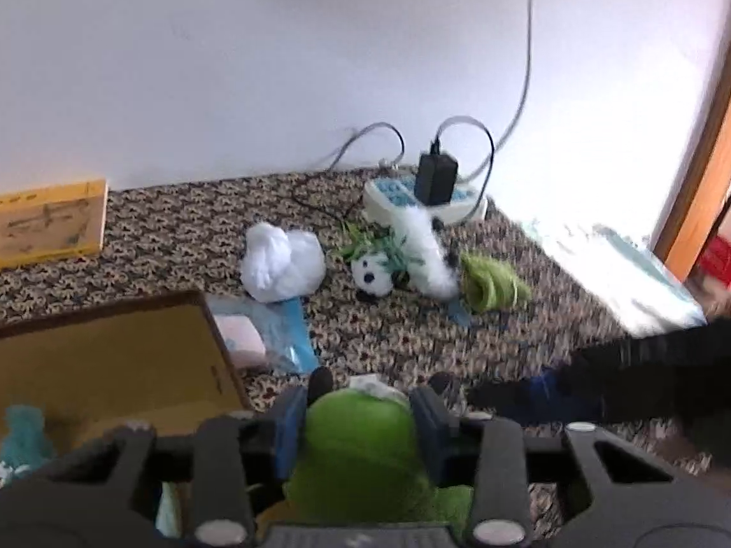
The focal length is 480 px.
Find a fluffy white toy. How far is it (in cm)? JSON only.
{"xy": [281, 266], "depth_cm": 44.7}
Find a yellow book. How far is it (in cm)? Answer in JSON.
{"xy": [44, 223], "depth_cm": 51.3}
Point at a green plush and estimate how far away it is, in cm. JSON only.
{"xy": [359, 470], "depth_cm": 11.5}
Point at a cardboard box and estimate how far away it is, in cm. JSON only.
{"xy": [150, 361], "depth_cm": 31.5}
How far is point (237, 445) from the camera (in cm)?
8.7
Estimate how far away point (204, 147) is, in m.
0.66
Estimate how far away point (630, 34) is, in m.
0.85
